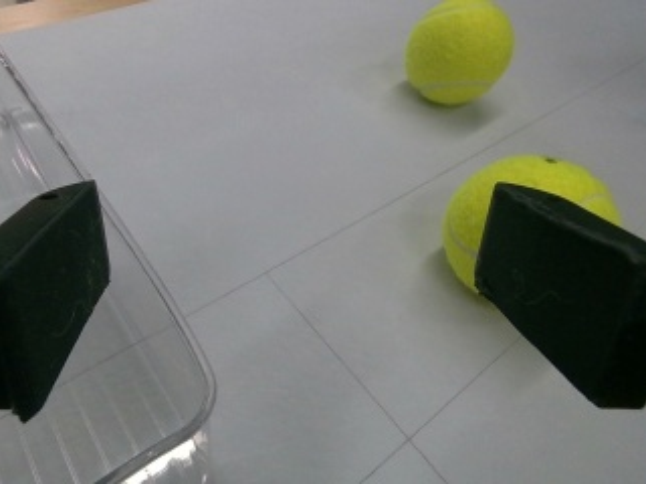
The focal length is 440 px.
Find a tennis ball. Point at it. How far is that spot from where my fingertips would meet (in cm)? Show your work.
Where the fingertips would meet: at (283, 223), depth ≈ 10.8 cm
Tennis ball: at (459, 55), depth ≈ 27.0 cm
Ahead = object depth − fingertip depth = 27.0 − 10.8 = 16.2 cm
Right of the fingertips ≈ 11.6 cm
Down from the fingertips ≈ -11.1 cm
Total distance = √(ahead² + right² + down²) = √(16.2² + 11.6² + (-11.1)²) = 22.8 cm
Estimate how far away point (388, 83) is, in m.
0.33
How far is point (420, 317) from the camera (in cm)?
19.8
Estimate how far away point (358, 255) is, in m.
0.22
